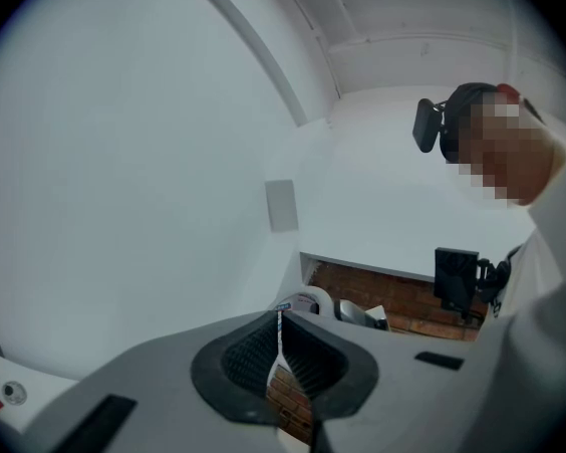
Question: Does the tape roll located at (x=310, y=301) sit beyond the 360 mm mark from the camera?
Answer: no

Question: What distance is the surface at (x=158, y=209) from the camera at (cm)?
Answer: 36.1 cm

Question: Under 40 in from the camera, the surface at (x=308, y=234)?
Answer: yes

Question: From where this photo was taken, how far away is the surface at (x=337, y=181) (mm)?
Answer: 730 mm

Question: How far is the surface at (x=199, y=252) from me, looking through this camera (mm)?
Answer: 461 mm

